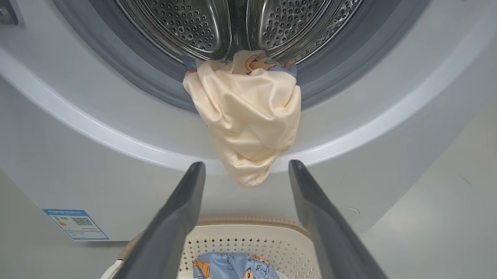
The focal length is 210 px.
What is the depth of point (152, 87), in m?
0.192
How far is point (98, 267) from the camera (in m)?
0.310
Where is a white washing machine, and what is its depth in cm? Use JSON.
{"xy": [403, 43], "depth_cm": 17.3}
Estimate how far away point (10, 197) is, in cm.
24.7
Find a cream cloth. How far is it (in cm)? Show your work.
Pixel: (246, 97)
Opposite edges: (209, 132), (299, 88)
Size in pixels = sqrt((299 - 209)^2 + (132 - 88)^2) = 100 px
Real size: about 8.5 cm
Distance from the camera = focal length * real size / size in pixels = 210 * 8.5 / 100 = 17.9 cm
